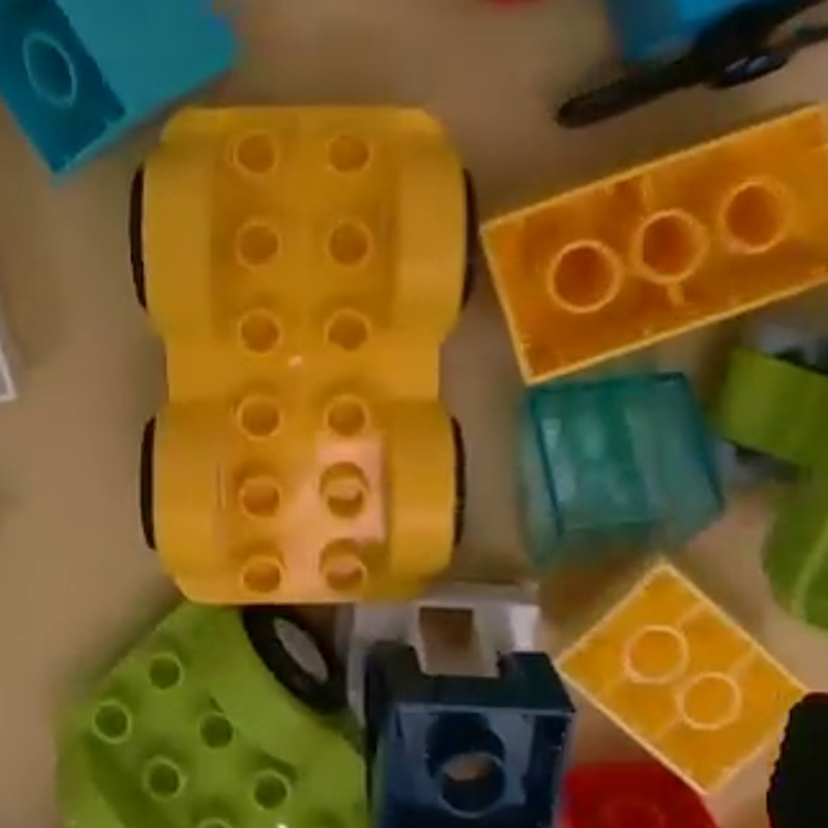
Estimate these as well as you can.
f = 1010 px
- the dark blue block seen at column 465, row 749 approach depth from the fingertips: 0.06 m.
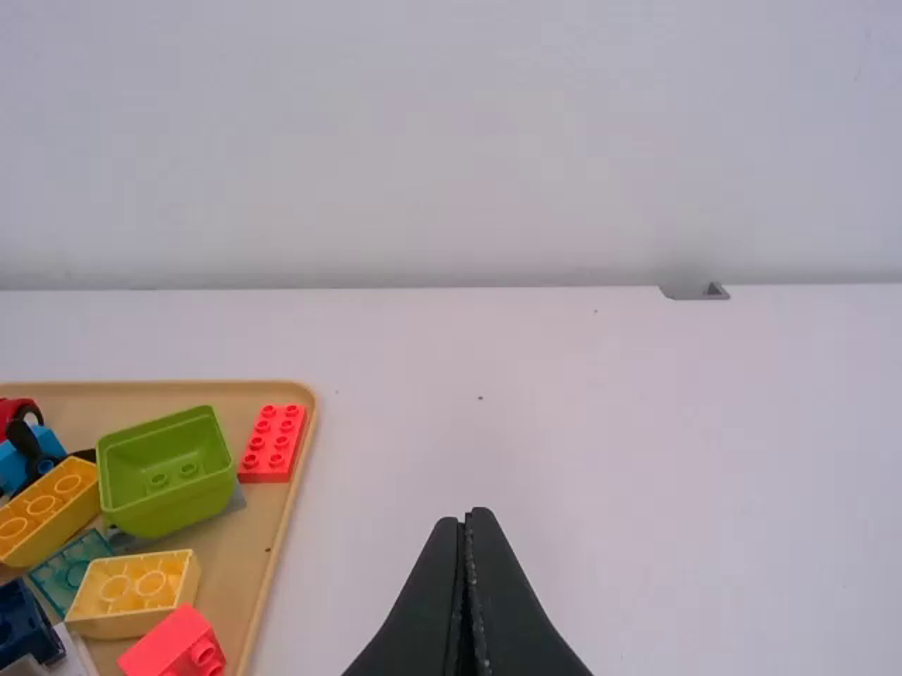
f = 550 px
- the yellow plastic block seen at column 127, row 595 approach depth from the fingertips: 0.11 m.
